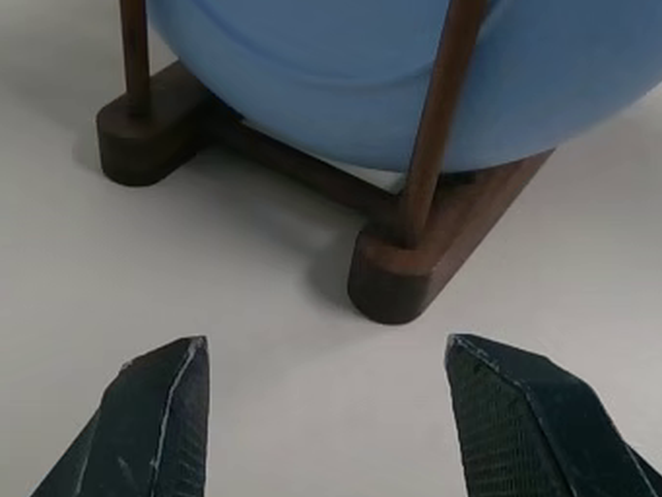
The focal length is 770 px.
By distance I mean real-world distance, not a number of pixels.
The distance from the spot at <529, 92> to the spot at <523, 80> is 0.4 centimeters.
The range from the camera to the spot at <247, 294> is 21.2 centimeters.
The scene depth at the spot at <494, 255> is 23.9 centimeters.
The camera's distance to the spot at <53, 224> comes out to 22.1 centimeters.
The camera sees the spot at <98, 496> at a depth of 6.4 centimeters.
The estimated depth of the spot at <129, 385> from the camera is 8.0 centimeters.
